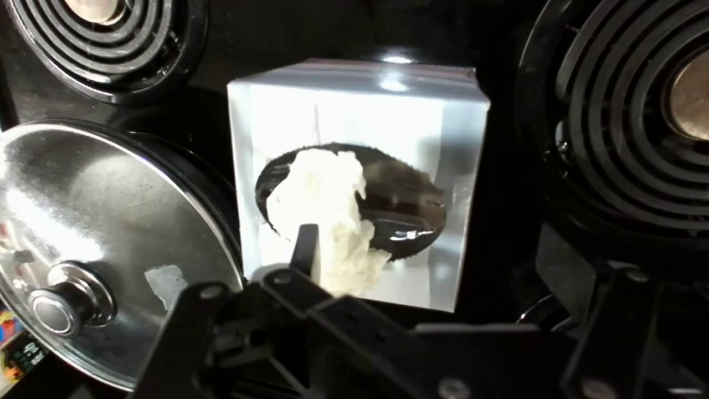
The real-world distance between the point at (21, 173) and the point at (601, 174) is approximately 43.6cm.
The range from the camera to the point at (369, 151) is 17.9cm.
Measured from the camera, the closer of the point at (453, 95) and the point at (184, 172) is the point at (453, 95).
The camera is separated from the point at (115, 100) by 36.1cm.
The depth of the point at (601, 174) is 29.2cm.
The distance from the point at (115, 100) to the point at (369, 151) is 29.2cm.
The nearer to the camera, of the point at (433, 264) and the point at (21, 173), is the point at (433, 264).
